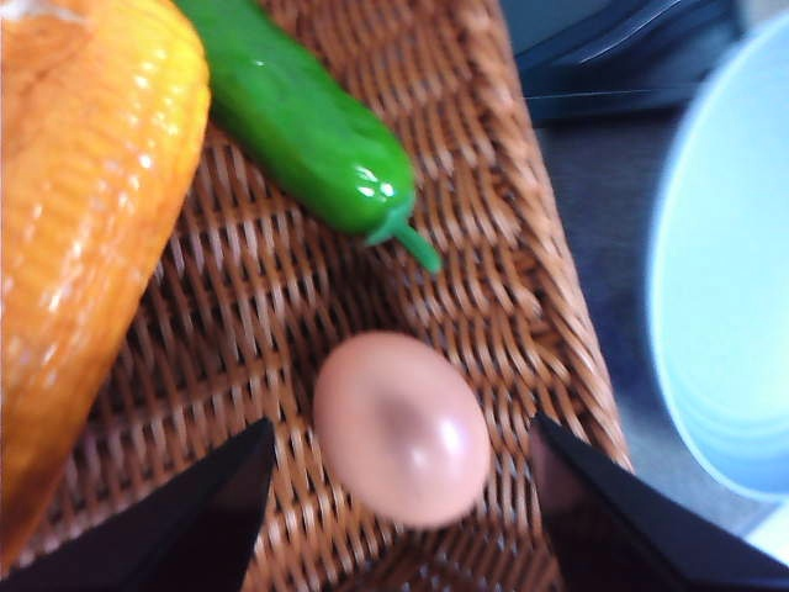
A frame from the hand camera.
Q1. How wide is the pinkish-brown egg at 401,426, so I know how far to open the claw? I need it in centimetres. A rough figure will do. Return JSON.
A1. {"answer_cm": 6}

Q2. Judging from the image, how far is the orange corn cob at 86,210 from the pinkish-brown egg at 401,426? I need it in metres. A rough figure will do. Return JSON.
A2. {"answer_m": 0.09}

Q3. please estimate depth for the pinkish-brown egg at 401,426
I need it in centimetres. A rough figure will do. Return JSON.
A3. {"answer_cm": 14}

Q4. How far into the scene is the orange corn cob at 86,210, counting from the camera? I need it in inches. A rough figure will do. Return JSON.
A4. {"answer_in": 4}

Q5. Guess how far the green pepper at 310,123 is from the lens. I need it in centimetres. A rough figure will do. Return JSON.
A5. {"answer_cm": 15}

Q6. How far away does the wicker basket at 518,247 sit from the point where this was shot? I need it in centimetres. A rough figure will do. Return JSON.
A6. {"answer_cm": 16}

